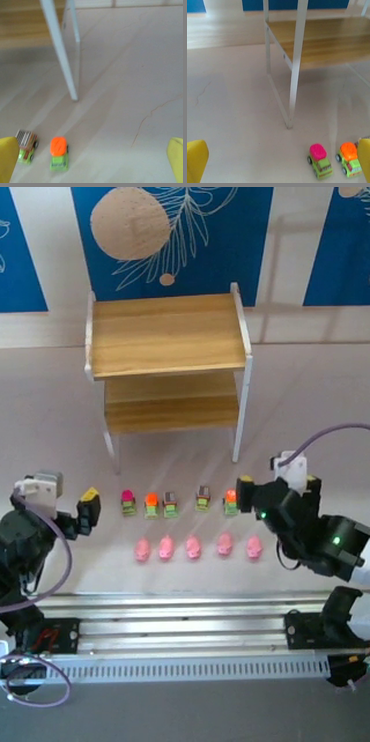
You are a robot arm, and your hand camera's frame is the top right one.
1. Follow the gripper's pointing line: does it get within 10 millimetres of the white shelf leg located at column 296, row 57? Return a boolean.
False
2. how far to strafe and how far to raise or lower to aim at the orange-topped truck located at column 349, row 159
Answer in a sentence.
Along its own axes, the gripper should go toward the orange-topped truck located at column 349, row 159 by 117 millimetres to the right and 144 millimetres down.
3. Looking at this wrist-camera photo, should the end effector go up or down to be pointed right at the pink-topped truck located at column 319, row 161? Answer in a sentence.
Pointing the TCP at the pink-topped truck located at column 319, row 161 means moving it in the image down.
4. How much reach is still needed along the approach axis to get level with the orange-topped truck located at column 349, row 159? Answer in a sentence.
Only counting the approach direction, the orange-topped truck located at column 349, row 159 is forward of the fingertip plane by 111 millimetres.
5. How far to the left or right of where the gripper is pointing is the pink-topped truck located at column 319, row 161? Answer in a sentence.
In the left-right direction, the pink-topped truck located at column 319, row 161 is displaced from the claw by 65 millimetres to the right.
6. how far is the white shelf leg located at column 296, row 57 in front of gripper along the direction its pointing
Answer in a sentence.
Only counting the approach direction, the white shelf leg located at column 296, row 57 is forward of the fingertip plane by 148 millimetres.
